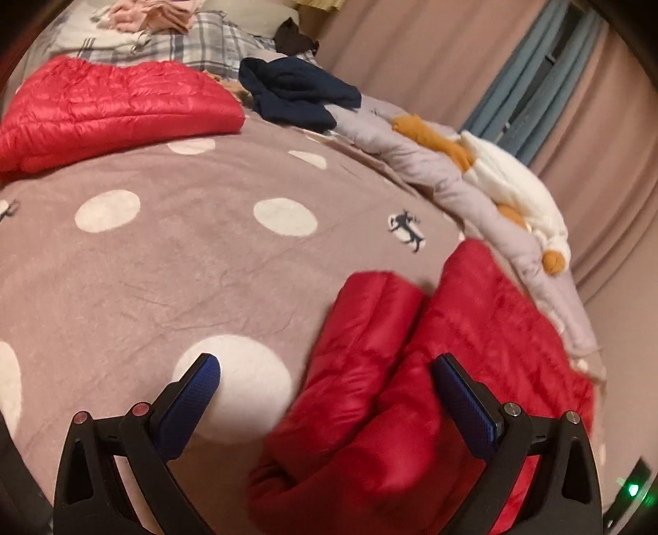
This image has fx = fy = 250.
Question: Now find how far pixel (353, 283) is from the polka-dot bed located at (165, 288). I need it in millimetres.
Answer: 126 millimetres

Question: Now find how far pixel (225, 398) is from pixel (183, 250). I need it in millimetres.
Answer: 117 millimetres

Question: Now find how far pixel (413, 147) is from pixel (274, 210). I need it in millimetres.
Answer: 413 millimetres

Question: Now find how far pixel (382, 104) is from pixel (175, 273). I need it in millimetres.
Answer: 1185 millimetres

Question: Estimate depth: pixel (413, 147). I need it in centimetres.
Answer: 49.1 centimetres

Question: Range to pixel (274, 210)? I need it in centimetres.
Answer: 25.4 centimetres

